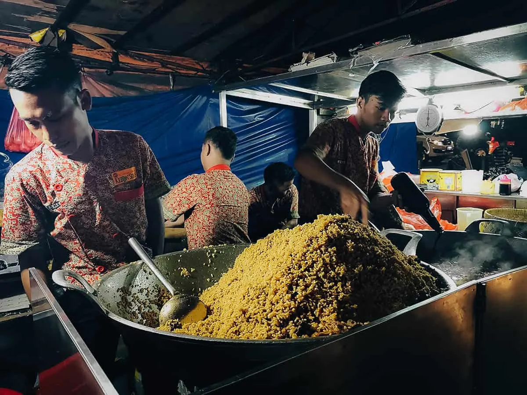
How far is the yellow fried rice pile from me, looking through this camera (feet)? 3.7
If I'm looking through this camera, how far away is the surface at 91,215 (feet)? 6.0
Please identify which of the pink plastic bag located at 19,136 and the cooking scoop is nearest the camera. cooking scoop
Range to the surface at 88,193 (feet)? 6.0
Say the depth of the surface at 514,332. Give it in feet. 3.8
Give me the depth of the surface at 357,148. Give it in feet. 7.6
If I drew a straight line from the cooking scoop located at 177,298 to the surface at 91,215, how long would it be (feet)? 2.8
